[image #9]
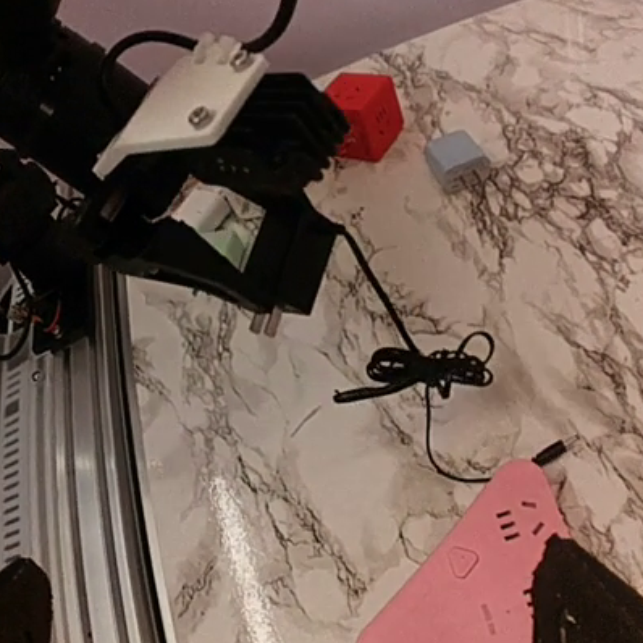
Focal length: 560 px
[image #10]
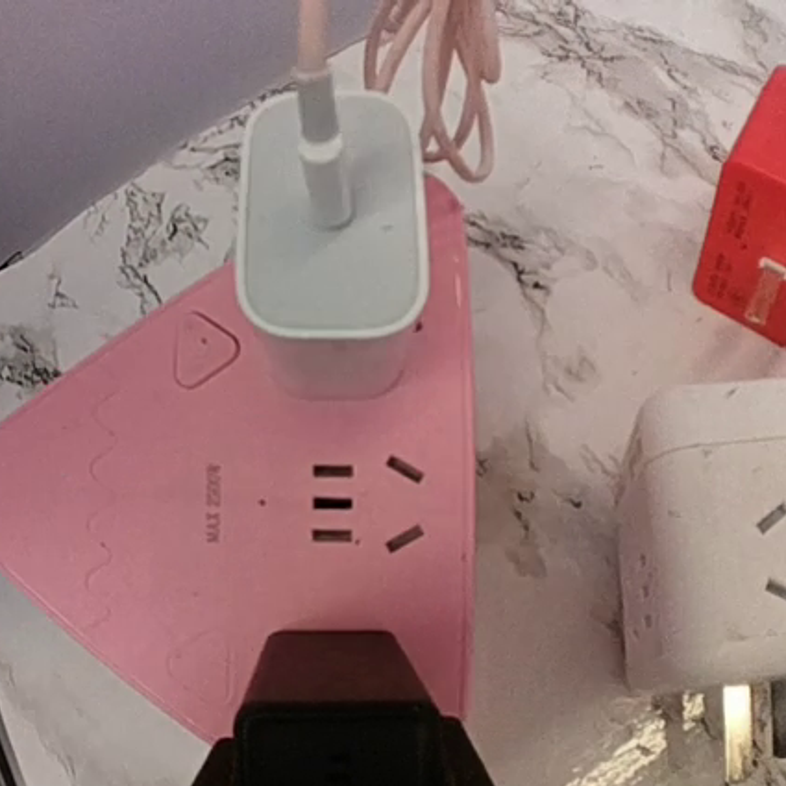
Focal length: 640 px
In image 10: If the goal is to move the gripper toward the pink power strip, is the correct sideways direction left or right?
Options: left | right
left
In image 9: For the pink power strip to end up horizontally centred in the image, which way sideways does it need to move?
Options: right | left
left
